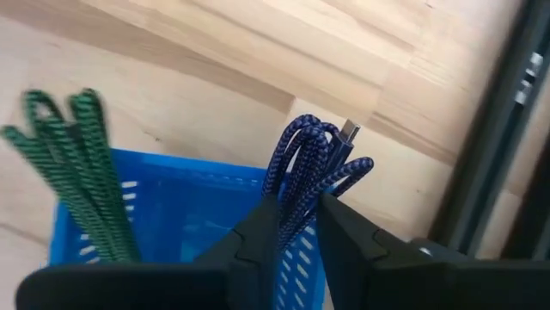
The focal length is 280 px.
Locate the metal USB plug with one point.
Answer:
[349, 130]

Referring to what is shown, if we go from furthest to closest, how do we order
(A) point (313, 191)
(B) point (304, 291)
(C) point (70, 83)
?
(C) point (70, 83) > (B) point (304, 291) > (A) point (313, 191)

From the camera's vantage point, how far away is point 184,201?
16.9 centimetres

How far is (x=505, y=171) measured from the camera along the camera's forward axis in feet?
0.570

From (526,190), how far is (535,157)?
0.94 inches

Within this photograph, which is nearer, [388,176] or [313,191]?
[313,191]

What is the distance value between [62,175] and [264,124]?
0.353 feet

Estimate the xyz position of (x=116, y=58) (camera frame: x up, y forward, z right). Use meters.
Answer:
(0.059, 0.168, -0.095)

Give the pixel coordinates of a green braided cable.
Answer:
(77, 164)

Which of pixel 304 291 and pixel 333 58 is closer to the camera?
pixel 304 291

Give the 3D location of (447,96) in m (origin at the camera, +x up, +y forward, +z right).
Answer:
(0.040, 0.187, 0.118)

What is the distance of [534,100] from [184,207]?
23.3 centimetres

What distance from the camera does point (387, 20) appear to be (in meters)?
0.182

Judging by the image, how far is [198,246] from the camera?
0.558ft

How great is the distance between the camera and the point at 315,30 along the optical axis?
0.585 ft

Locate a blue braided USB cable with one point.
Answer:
[311,164]

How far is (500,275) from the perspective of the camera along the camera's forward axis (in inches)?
1.38

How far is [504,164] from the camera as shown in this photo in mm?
173

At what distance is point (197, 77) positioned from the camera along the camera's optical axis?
6.77 inches

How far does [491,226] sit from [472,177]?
0.042 metres
